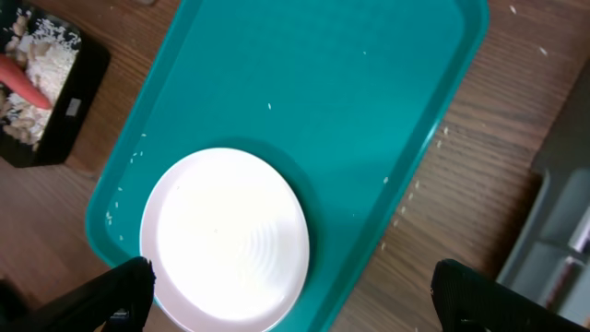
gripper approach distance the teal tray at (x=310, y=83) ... 23.4 cm
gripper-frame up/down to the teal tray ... 2.1 cm up
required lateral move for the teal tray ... right
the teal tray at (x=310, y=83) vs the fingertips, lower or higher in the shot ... higher
